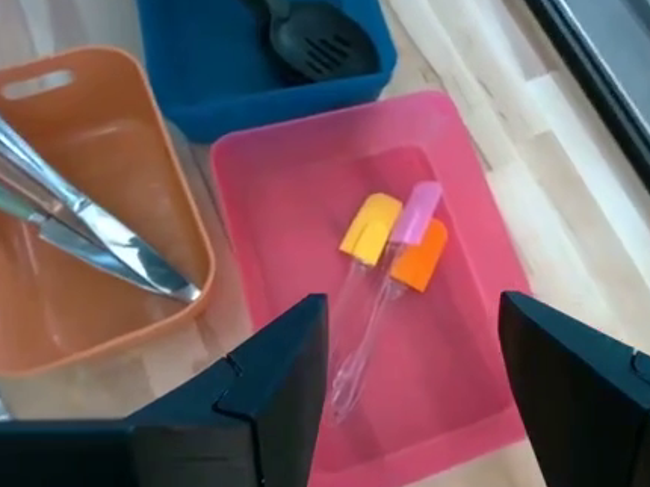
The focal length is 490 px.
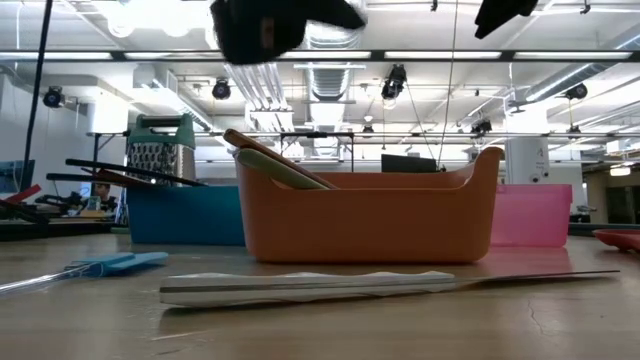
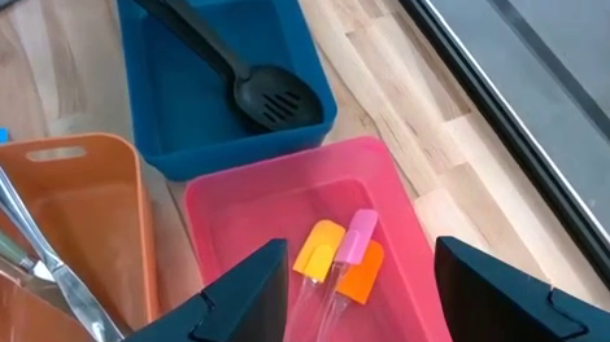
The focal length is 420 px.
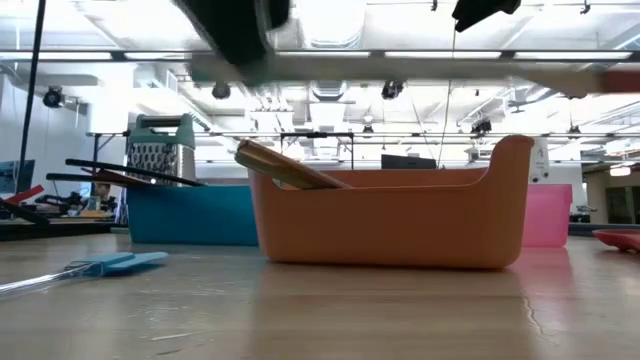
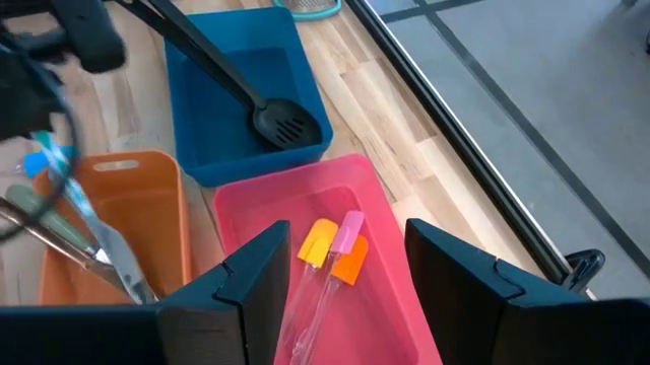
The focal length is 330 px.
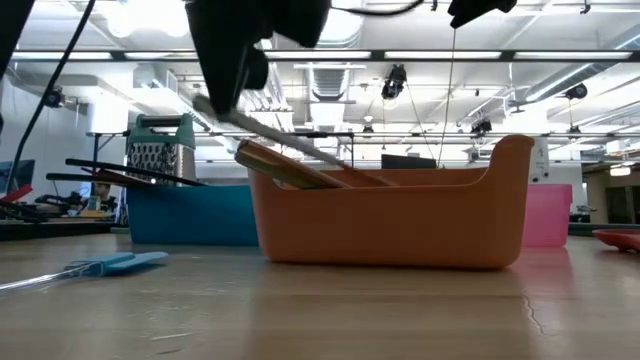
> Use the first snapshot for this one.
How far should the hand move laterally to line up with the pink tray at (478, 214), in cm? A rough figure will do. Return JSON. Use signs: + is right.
{"right_cm": 7}
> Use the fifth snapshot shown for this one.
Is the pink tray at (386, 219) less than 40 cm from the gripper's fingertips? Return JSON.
{"result": true}
